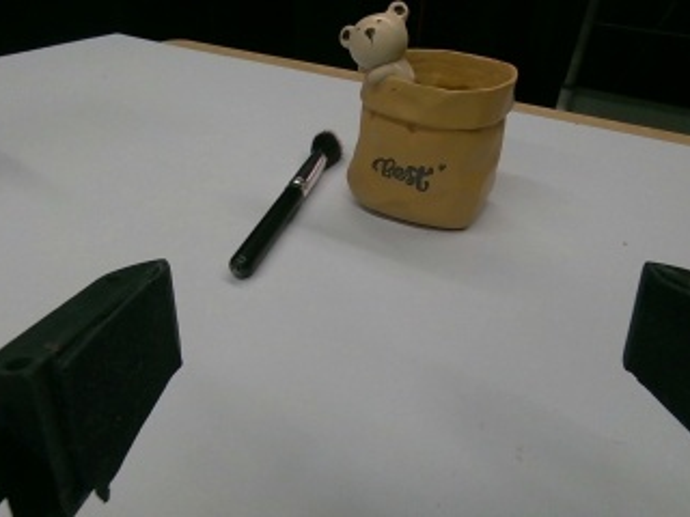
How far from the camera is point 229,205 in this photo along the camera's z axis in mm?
278

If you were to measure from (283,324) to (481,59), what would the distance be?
0.583 ft

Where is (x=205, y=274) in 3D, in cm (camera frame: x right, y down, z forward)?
(-6.6, 0.8, 22.6)

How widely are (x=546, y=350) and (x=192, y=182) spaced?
23.0 cm

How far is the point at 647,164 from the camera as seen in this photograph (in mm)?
330

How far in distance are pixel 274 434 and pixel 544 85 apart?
5.812 ft

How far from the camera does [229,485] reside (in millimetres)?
143

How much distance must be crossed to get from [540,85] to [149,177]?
165.7cm

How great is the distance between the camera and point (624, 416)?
16.1cm

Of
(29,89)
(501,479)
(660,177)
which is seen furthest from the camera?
(29,89)

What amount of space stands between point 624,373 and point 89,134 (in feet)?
1.261

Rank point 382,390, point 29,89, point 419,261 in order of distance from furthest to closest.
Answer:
point 29,89
point 419,261
point 382,390

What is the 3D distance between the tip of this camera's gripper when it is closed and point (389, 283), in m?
0.109

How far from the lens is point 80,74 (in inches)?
19.33

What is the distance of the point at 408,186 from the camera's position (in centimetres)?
24.1

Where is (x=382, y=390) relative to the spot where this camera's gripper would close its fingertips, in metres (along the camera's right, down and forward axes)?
(0.002, 0.042, 0.059)

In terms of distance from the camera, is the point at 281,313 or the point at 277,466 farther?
the point at 281,313

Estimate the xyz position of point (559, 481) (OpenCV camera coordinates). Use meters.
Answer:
(0.066, 0.069, 0.142)

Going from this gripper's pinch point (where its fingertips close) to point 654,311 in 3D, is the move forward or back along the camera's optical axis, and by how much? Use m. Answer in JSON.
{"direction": "back", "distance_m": 0.027}

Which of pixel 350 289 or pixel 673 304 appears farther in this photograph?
pixel 350 289

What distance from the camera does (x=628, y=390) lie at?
0.555 ft

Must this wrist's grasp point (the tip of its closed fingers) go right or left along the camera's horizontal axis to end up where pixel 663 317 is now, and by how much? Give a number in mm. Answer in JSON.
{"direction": "right", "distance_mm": 46}

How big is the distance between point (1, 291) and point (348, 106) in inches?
11.89

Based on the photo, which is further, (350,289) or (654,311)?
(350,289)

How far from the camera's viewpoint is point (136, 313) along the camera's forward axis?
73mm

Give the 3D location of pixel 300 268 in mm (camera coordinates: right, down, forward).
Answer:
(-21, 5, 230)

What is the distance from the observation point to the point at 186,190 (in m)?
0.295
